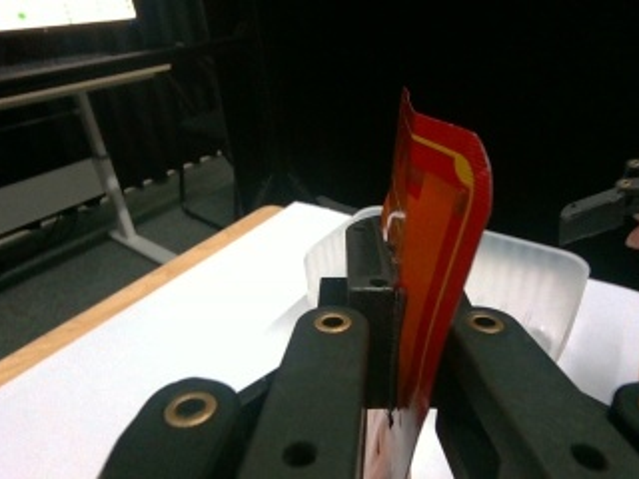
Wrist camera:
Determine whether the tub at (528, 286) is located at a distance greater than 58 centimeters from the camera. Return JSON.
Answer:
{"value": false}
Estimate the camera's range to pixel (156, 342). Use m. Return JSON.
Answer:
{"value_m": 0.470}
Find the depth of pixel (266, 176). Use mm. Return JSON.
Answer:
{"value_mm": 1715}
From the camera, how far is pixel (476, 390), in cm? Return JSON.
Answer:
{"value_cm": 6.2}
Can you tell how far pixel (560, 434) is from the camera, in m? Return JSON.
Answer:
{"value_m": 0.049}
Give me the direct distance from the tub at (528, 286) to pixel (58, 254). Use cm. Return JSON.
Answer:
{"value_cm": 203.0}
